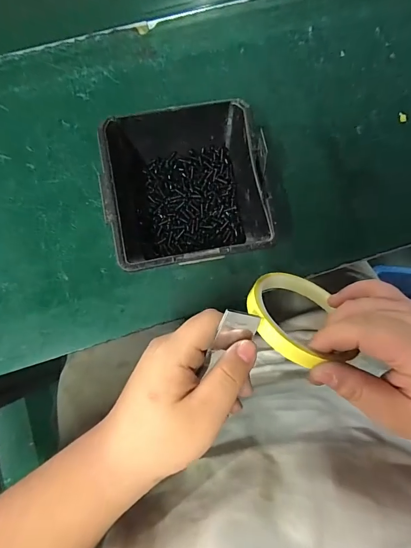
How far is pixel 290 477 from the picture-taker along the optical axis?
24.6 cm

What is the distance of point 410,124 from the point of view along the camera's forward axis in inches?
13.47

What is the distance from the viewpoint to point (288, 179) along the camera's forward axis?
326mm

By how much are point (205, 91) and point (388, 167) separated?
194mm

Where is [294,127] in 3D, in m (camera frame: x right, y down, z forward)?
(0.085, -0.140, 0.330)

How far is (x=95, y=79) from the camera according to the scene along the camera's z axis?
32.9cm

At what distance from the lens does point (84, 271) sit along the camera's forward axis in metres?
0.31

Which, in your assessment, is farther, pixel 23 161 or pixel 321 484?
pixel 23 161

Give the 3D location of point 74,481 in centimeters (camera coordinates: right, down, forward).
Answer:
(-8.3, 13.1, 21.9)

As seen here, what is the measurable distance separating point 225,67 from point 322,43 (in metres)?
0.10

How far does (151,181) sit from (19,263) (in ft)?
0.45

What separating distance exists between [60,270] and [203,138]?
0.567 feet

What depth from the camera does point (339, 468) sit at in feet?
0.82

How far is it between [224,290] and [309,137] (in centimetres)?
16.8

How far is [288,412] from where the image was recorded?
0.31 metres

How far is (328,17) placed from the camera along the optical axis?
1.154ft

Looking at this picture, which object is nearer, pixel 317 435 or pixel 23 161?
pixel 317 435

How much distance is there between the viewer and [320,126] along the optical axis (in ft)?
1.09

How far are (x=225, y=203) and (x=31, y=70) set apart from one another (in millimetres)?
224

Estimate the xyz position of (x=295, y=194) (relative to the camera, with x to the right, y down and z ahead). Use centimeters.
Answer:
(8.5, -7.5, 32.7)

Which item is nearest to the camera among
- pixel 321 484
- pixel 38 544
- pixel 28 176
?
pixel 38 544

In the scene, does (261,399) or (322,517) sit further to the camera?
(261,399)

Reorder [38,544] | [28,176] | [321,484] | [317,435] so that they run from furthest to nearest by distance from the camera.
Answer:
[28,176], [317,435], [321,484], [38,544]
